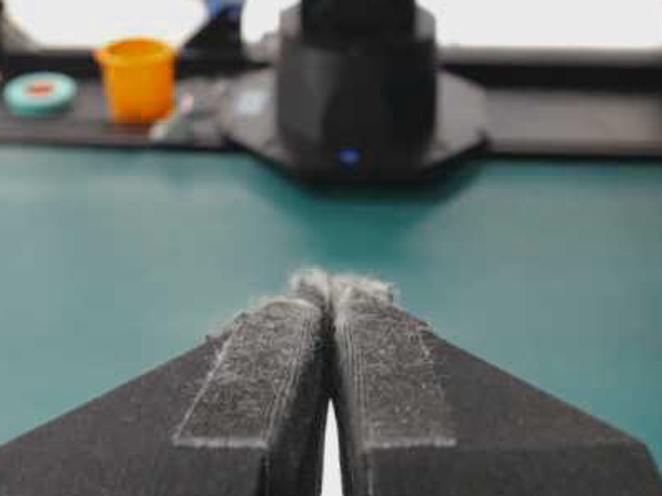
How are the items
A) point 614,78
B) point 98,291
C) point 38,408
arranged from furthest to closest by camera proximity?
point 614,78 > point 98,291 > point 38,408

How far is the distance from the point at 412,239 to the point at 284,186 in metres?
0.11

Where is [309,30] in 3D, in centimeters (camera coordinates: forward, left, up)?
(72.6, 1.4, 14.6)

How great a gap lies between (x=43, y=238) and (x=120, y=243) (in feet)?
0.17

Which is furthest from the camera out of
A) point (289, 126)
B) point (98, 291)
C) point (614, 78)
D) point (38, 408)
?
point (614, 78)

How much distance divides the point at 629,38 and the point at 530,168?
263 mm

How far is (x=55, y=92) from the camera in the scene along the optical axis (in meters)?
0.86

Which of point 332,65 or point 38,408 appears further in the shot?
point 332,65

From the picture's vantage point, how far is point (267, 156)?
29.64 inches

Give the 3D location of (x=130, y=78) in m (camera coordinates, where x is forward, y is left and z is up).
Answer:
(0.817, 0.151, 0.127)

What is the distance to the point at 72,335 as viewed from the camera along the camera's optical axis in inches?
24.41

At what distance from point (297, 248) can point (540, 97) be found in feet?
0.97

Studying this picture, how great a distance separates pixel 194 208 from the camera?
74.3cm

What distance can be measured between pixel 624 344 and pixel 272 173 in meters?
0.29

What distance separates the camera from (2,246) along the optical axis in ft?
2.29

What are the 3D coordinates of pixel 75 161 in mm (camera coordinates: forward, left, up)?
(797, 188, 63)

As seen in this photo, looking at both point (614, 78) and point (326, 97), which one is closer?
point (326, 97)

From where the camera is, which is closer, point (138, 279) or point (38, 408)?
point (38, 408)

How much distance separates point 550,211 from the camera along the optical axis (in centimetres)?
74.0

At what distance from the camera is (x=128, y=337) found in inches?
24.38

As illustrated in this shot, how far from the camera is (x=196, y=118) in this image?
32.82 inches

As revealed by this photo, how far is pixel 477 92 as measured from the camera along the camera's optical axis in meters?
0.84

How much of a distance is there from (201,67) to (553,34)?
32.7 centimetres
